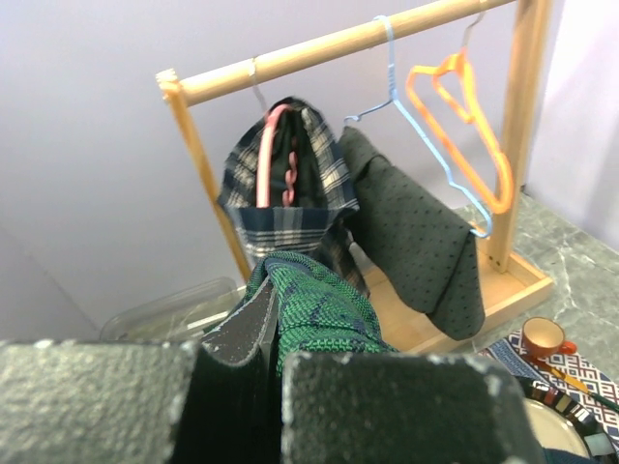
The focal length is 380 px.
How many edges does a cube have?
Twelve edges
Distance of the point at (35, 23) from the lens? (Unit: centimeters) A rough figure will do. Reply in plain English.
Close to 52 centimetres.
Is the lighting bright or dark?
The scene is brightly and fairly evenly lit.
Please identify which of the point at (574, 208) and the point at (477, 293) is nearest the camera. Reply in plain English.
the point at (477, 293)
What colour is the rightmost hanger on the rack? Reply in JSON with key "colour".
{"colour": "orange"}
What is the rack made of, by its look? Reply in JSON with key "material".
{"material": "wood"}
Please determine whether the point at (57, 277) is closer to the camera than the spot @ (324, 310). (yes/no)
No
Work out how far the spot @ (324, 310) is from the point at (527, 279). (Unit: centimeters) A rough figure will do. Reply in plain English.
Somewhere around 82 centimetres.
